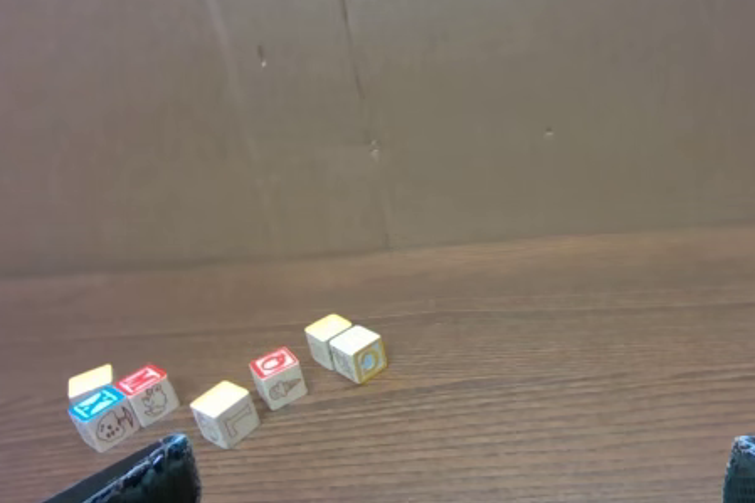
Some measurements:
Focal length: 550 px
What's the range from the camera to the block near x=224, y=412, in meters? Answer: Approx. 0.369 meters.
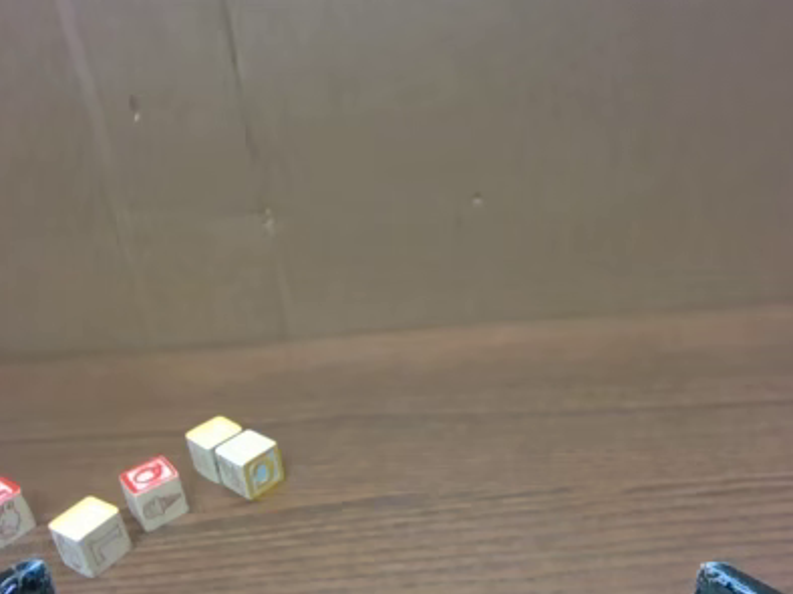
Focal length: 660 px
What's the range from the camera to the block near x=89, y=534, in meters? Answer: Approx. 0.368 meters.
